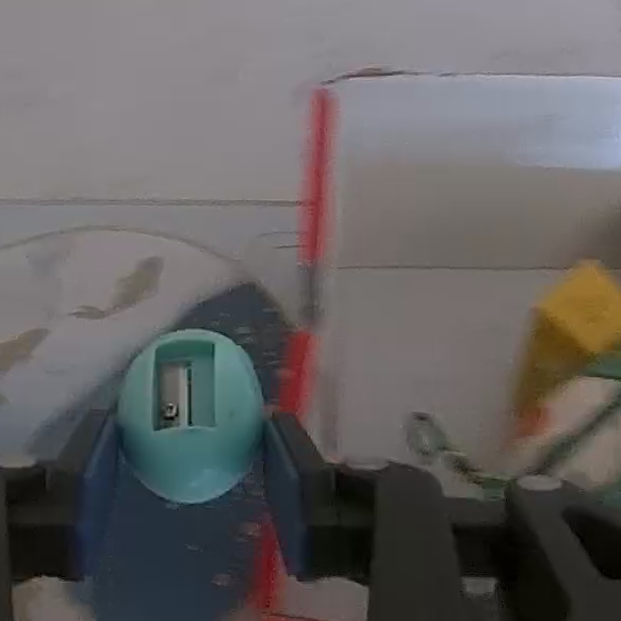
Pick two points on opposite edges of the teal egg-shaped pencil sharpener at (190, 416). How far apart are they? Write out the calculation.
True size ≈ 3.2 cm
Opposite edges: (190, 330), (190, 503)
Apparent size = 503 - 330 = 173 px
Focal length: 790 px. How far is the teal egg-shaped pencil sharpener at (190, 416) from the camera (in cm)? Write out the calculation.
Depth = focal length * true size / apparent size = 790 * 3.2 / 173 = 14.6 cm
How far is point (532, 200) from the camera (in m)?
0.320
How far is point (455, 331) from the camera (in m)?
0.335
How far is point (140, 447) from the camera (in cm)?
13.7
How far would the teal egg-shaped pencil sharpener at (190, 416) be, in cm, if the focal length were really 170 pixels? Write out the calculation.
Depth = focal length * true size / apparent size = 170 * 3.2 / 173 = 3.1 cm
